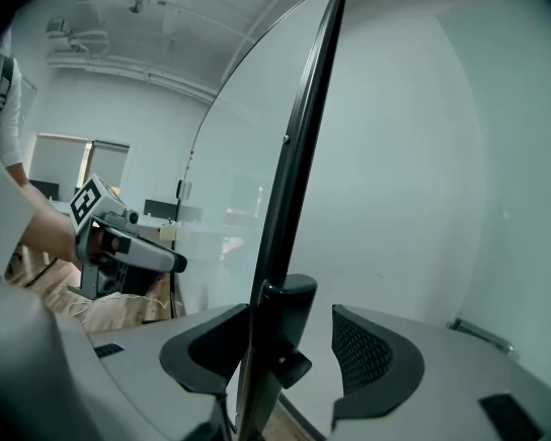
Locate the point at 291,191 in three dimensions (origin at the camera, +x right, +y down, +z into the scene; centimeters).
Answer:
(1.0, -1.9, 9.7)

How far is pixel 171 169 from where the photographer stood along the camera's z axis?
7.050 feet

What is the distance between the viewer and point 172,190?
7.215ft

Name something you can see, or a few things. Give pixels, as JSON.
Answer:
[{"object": "black fitting", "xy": [289, 304]}]

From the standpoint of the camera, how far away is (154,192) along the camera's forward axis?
2043 mm

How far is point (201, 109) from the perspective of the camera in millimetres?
2179

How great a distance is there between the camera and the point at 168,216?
6.945 feet

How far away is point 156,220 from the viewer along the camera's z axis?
79.01 inches

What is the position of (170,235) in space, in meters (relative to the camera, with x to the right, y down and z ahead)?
(-0.712, 0.095, 0.945)

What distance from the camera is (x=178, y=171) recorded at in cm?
220.8

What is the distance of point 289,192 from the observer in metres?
0.097
